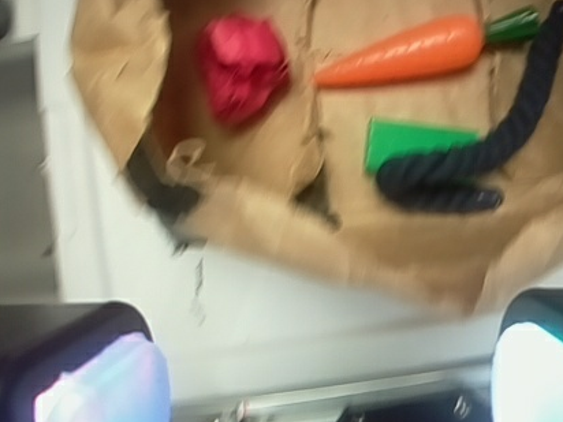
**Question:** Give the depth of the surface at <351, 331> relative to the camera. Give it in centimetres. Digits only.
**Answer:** 27

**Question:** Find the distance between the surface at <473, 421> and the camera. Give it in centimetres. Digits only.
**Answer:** 25

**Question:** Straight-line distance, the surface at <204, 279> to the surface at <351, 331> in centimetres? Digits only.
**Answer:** 9

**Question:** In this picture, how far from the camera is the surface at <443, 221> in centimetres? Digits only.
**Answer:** 25

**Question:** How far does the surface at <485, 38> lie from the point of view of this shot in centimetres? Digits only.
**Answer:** 24

